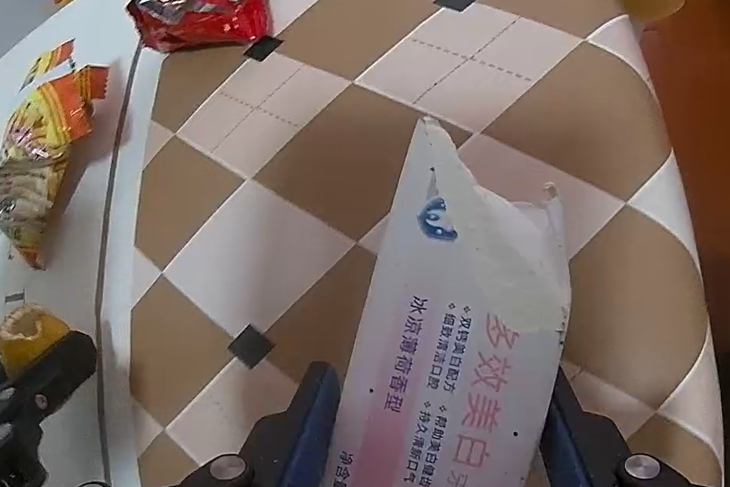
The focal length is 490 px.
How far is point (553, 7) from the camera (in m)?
0.15
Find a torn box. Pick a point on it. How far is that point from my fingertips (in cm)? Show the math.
Where the fingertips would meet: pixel (437, 382), depth ≈ 12.9 cm
Torn box: pixel (465, 317), depth ≈ 9.9 cm
Forward = object depth − fingertip depth = 9.9 − 12.9 = -3.0 cm
Right of the fingertips ≈ 0.5 cm
Down from the fingertips ≈ -2.2 cm
Distance = √(forward² + right² + down²) = √((-3.0)² + 0.5² + (-2.2)²) = 3.8 cm
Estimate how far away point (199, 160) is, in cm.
17.1
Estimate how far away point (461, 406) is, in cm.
9.5
